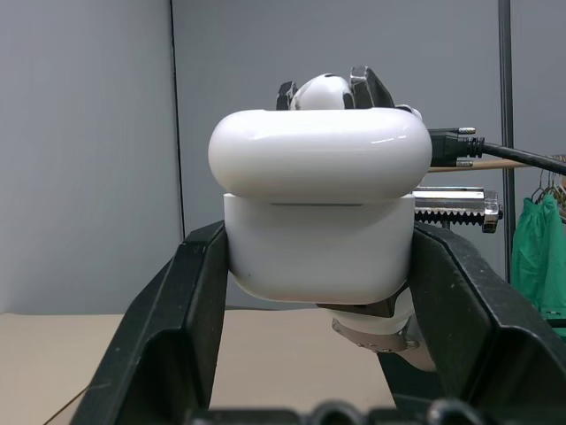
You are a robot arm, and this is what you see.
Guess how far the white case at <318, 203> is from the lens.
8.3 centimetres
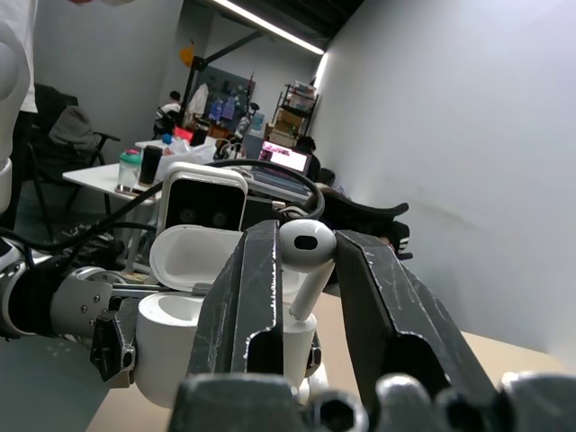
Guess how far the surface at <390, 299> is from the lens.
6.4 centimetres
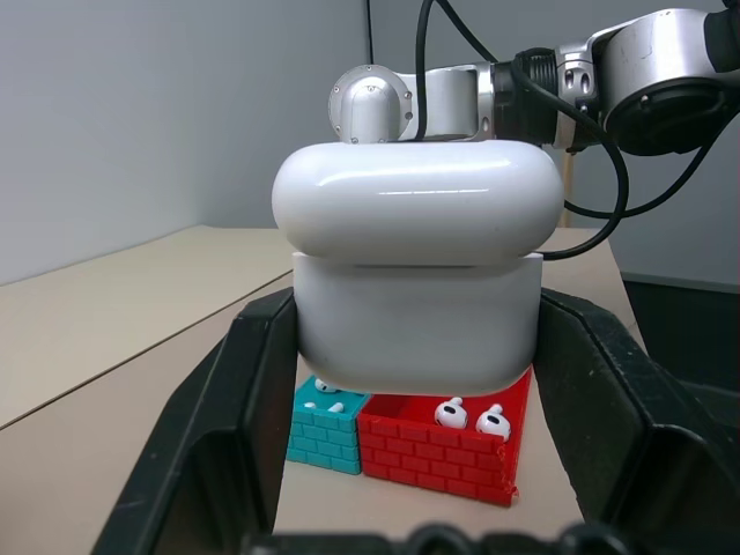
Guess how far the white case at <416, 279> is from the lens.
8.7 centimetres
